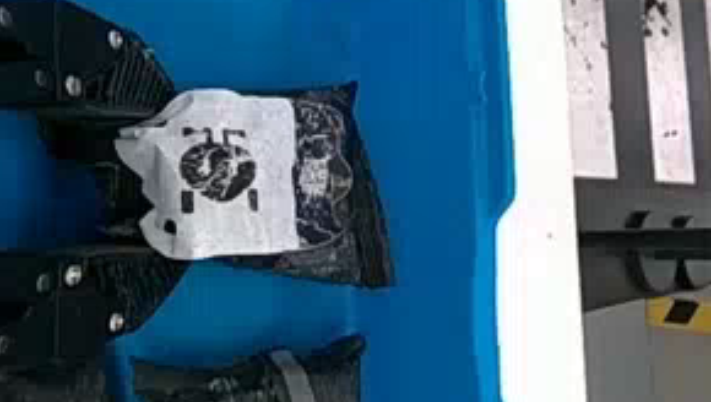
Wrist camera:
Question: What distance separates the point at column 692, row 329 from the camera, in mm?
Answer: 1939 mm.

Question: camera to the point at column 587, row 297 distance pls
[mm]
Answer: 1687 mm.

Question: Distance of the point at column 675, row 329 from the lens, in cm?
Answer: 198.8 cm.

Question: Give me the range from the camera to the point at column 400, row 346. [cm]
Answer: 22.8 cm.

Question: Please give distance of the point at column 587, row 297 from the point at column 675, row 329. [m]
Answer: 0.571 m.

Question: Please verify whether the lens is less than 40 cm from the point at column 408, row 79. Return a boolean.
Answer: True

